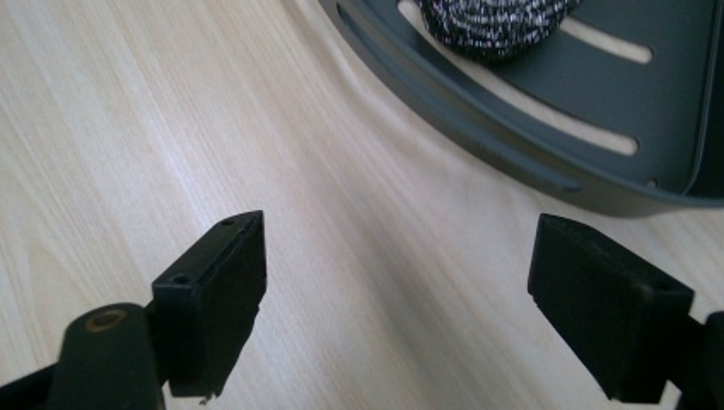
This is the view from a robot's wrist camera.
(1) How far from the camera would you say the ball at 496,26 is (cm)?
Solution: about 12.7 cm
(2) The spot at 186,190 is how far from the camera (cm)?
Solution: about 16.0 cm
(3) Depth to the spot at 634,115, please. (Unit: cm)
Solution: about 15.1 cm
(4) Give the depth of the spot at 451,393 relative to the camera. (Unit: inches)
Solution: about 5.7 in
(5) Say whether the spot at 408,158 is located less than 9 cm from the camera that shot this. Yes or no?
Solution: no
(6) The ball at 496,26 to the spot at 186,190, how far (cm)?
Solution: about 13.8 cm
